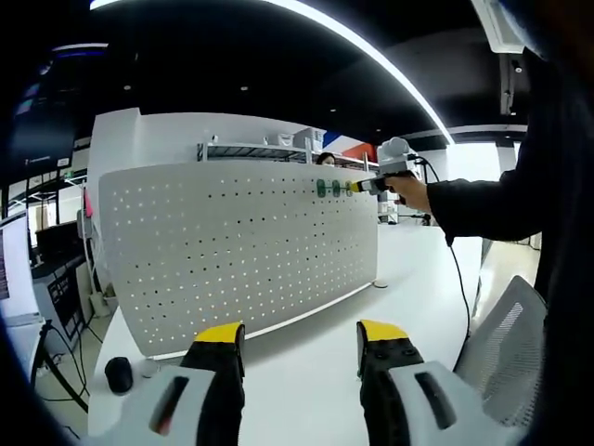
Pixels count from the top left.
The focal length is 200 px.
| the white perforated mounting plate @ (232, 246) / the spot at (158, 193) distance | 169 mm |
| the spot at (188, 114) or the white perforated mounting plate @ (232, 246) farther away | the spot at (188, 114) |
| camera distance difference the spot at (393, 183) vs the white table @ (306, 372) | 95 mm |
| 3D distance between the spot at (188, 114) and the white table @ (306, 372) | 3197 mm |
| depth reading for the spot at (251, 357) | 319 mm |
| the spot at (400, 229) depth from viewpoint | 1643 mm |
